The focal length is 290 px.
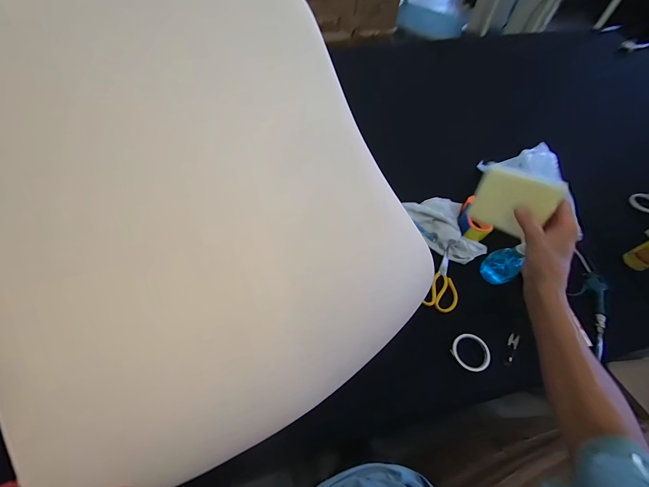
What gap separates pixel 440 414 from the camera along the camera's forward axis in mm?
724

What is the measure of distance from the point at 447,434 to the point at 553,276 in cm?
51.2

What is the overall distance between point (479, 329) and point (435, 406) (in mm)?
230

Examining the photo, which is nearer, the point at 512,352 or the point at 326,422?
the point at 512,352

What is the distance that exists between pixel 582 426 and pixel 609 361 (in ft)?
4.666

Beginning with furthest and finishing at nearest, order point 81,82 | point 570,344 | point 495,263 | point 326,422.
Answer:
point 326,422
point 495,263
point 570,344
point 81,82

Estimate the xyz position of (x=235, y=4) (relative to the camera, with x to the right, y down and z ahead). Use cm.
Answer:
(-9.8, -26.3, 31.8)

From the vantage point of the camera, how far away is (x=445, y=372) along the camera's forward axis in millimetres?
739

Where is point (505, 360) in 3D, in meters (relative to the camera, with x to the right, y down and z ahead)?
(0.465, 0.300, 0.741)

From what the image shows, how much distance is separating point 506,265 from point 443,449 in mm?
510

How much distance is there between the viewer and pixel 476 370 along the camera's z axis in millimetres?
726

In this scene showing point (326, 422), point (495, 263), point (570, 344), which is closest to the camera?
point (570, 344)

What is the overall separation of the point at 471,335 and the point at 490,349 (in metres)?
0.055

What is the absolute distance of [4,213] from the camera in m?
0.265

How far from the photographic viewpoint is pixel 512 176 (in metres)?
0.450

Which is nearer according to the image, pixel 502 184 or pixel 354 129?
pixel 354 129

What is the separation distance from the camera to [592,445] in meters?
0.341

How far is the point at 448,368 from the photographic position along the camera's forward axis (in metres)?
0.739

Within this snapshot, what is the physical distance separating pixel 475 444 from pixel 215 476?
1046 millimetres

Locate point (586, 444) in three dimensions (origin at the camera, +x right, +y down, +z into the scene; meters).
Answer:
(0.315, 0.241, 0.346)

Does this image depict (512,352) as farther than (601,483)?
Yes

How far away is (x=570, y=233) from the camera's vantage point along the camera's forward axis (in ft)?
1.442

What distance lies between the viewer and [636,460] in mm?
317
